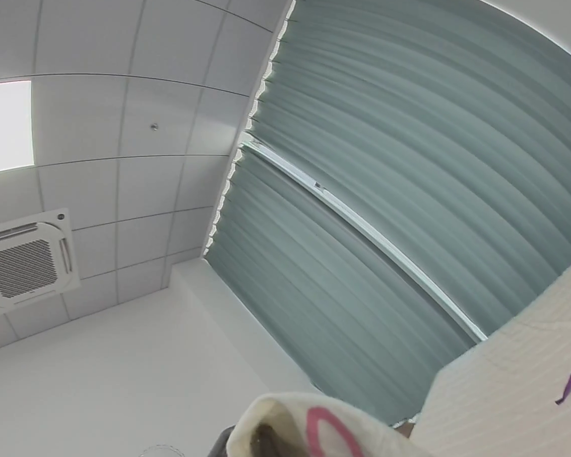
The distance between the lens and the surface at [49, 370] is 5.3 ft.
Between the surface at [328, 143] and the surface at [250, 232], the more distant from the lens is the surface at [250, 232].
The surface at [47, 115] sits 3.9 ft from the camera.
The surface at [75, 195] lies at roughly 5.3 ft from the camera.
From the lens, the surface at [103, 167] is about 5.6 ft away.
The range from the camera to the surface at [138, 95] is 5.3 ft.
